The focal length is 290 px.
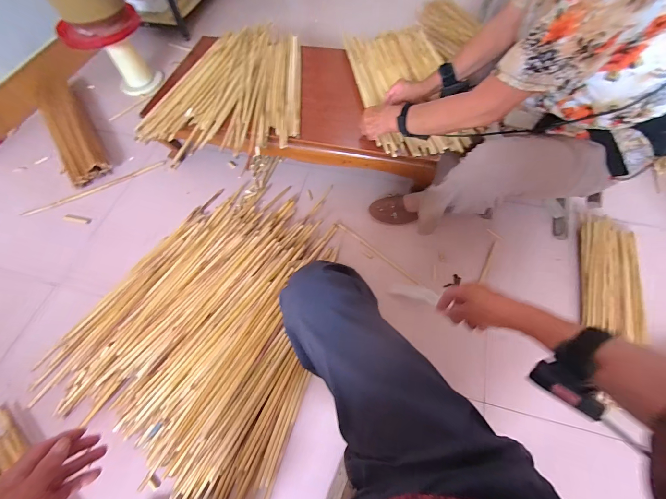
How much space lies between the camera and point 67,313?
3.071ft

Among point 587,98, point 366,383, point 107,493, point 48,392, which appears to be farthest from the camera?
point 48,392

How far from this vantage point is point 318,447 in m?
0.647

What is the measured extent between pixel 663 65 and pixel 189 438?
42.49 inches

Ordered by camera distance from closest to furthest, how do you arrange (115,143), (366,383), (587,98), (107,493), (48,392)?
1. (366,383)
2. (587,98)
3. (107,493)
4. (48,392)
5. (115,143)

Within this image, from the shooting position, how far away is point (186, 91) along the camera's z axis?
2.805ft

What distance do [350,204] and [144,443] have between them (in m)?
0.780

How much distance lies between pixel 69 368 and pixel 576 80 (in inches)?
47.56

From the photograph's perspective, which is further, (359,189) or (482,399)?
(359,189)

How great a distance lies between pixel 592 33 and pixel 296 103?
2.117 feet

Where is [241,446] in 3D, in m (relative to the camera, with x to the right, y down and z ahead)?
(-0.195, 0.419, 0.626)

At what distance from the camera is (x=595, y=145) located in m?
0.572

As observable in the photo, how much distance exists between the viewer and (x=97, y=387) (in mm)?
683

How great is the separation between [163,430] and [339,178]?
0.798m

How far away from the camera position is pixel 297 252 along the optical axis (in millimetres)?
804

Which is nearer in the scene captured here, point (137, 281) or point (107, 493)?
point (107, 493)

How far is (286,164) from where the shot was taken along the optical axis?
0.980 meters

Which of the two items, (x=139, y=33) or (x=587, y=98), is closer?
(x=587, y=98)

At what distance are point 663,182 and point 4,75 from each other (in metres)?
2.134

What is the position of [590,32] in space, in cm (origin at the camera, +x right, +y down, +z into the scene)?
(36.9, -31.1, 42.2)

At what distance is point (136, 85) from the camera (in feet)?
3.705

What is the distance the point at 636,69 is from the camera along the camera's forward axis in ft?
1.544

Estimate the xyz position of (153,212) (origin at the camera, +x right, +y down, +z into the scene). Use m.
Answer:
(-0.648, -0.133, 1.060)
